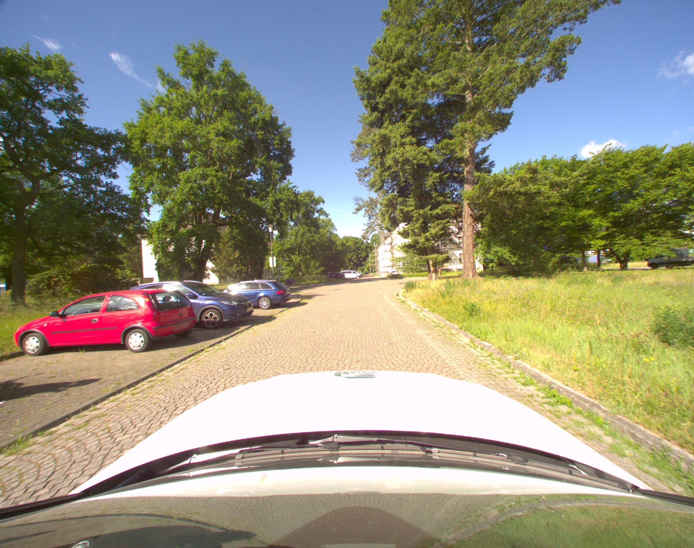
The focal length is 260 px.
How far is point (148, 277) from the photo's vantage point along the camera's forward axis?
5667cm

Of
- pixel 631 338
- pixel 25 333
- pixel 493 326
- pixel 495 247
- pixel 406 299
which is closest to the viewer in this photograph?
pixel 631 338

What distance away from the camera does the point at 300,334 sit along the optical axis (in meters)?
7.12

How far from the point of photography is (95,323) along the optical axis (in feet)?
19.8

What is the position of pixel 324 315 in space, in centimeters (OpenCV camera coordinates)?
(-102, 159, 983)

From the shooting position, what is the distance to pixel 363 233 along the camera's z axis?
2541 centimetres

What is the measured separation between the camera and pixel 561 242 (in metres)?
25.6

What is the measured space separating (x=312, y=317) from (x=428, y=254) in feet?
45.5

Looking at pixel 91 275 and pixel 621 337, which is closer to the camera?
pixel 621 337

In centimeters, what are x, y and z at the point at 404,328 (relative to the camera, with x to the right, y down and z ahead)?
(142, 151, 705)

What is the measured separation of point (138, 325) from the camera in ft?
19.7

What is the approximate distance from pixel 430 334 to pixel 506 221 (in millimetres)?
18412

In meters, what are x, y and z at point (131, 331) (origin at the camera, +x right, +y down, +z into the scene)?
(-5.24, 1.40, 6.19)

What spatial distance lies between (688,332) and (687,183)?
78.0 feet

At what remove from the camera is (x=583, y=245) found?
2466cm

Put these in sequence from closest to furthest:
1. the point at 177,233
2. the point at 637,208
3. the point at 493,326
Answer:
the point at 493,326, the point at 637,208, the point at 177,233

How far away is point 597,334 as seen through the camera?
14.2 ft

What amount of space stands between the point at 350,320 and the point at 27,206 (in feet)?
81.1

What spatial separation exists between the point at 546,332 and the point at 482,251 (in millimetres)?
16112

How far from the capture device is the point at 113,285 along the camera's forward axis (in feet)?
84.5

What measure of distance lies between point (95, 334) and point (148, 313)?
132cm

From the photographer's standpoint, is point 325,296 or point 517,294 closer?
point 517,294

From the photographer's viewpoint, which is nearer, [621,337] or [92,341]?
[621,337]
